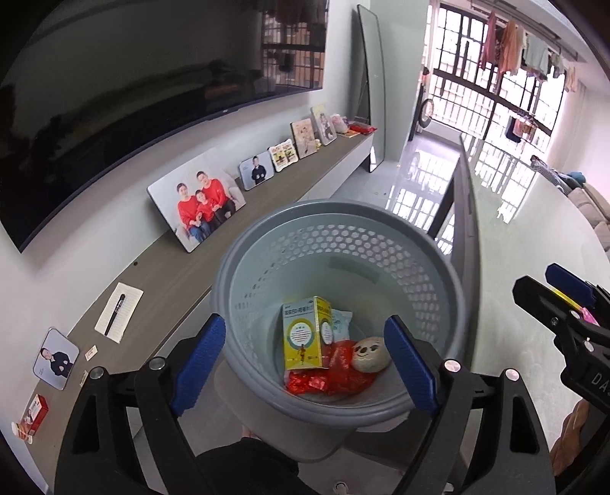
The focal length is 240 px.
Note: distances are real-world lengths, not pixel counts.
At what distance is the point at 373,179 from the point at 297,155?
36.69 inches

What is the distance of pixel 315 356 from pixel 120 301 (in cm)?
59.0

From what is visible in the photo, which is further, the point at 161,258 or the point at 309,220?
the point at 161,258

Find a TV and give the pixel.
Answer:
(114, 95)

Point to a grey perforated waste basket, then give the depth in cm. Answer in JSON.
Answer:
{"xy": [395, 285], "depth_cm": 33.1}

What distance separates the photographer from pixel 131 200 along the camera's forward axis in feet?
1.786

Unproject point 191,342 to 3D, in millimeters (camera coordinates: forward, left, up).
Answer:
(83, 47, -36)

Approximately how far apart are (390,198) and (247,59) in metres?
1.364

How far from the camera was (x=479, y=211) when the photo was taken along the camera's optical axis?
11.52 inches

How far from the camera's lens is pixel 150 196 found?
1.816ft

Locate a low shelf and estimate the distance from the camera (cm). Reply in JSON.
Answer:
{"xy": [183, 278], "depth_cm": 60.0}

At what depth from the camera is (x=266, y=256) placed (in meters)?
0.300

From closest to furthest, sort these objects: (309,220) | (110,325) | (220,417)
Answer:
(309,220)
(110,325)
(220,417)

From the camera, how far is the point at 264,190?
900 millimetres

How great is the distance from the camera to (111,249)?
532 mm

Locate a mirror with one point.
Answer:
(376, 88)

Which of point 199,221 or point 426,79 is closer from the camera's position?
point 199,221

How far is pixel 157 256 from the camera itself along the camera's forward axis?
645mm

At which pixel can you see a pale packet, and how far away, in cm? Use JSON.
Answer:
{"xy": [341, 322], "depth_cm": 41.6}

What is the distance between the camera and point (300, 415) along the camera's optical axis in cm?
14.2

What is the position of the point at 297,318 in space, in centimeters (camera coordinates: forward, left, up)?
(37.4, 1.3, -10.3)

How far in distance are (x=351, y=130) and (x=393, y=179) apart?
1.990 feet

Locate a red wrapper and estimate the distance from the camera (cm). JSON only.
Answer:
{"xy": [339, 377], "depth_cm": 33.0}
